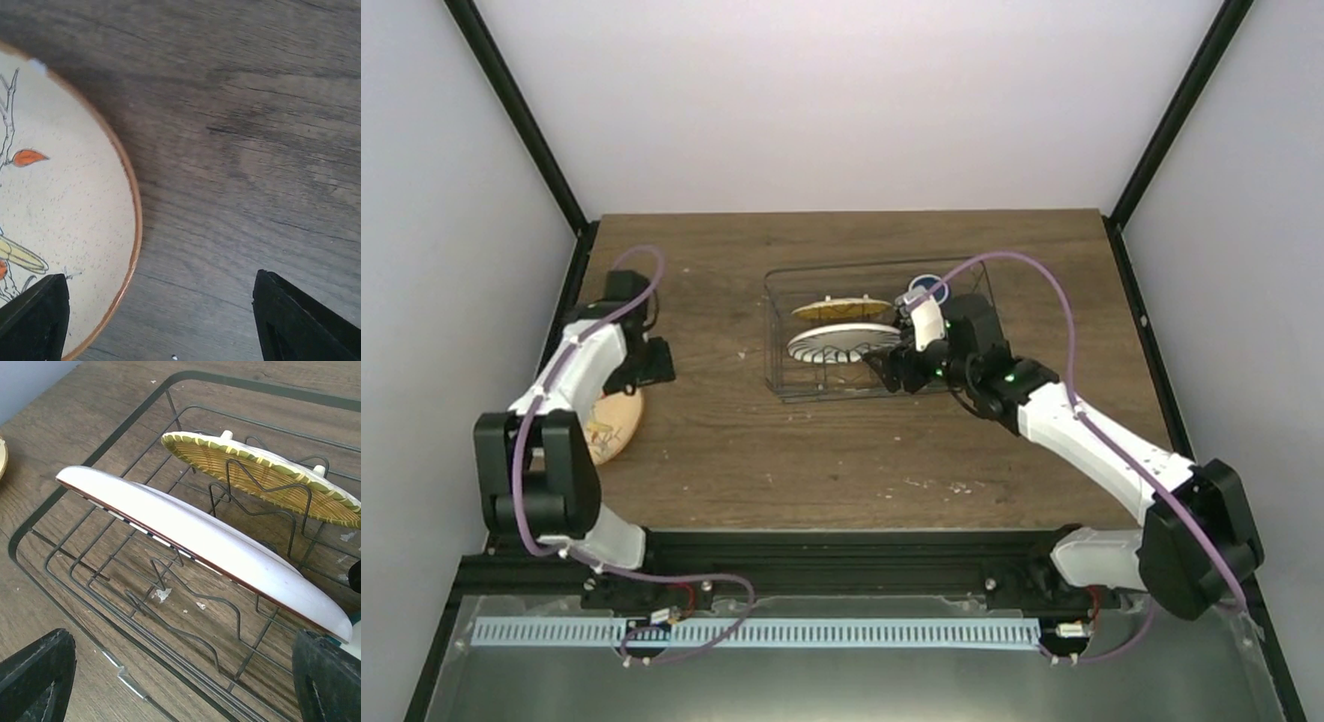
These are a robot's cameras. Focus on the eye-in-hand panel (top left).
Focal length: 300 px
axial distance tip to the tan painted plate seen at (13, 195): 0.08 m
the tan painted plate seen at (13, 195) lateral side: left
